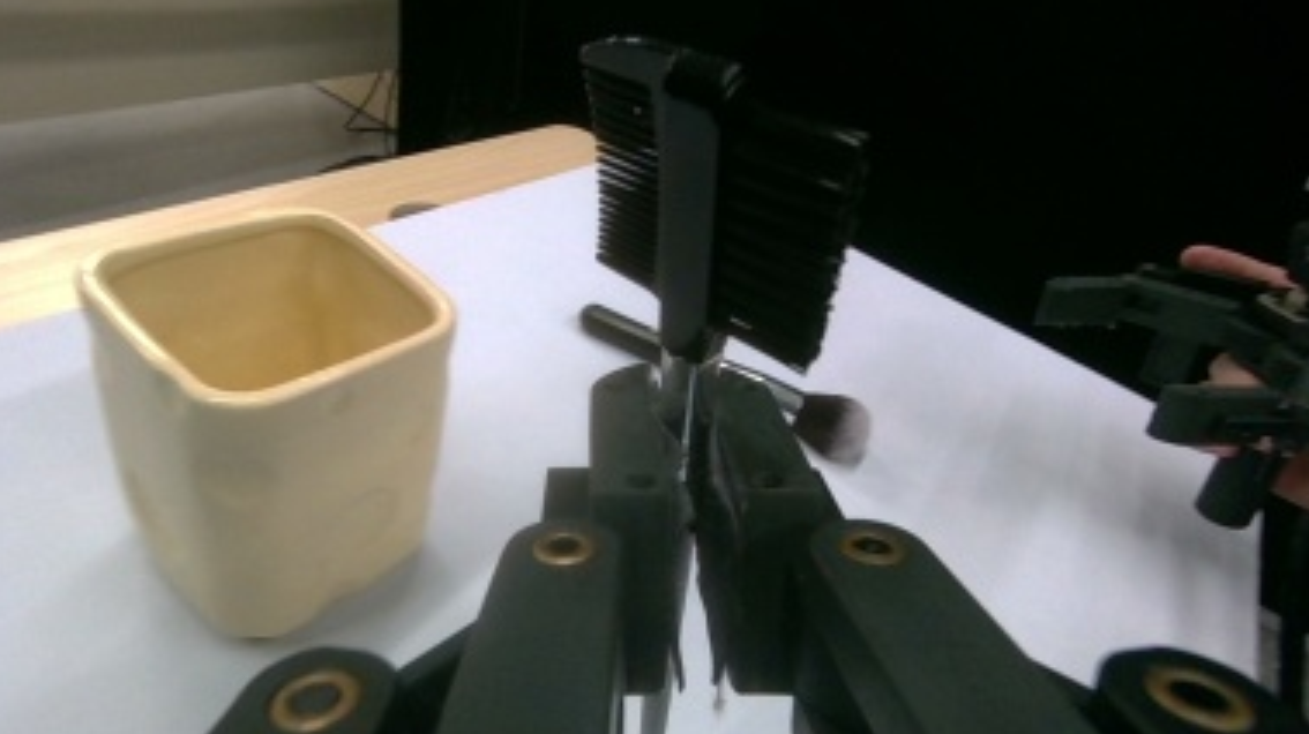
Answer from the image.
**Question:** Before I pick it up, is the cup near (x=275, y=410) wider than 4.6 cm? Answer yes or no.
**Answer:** yes

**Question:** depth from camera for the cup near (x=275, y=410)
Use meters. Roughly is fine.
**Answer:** 0.18 m or so.

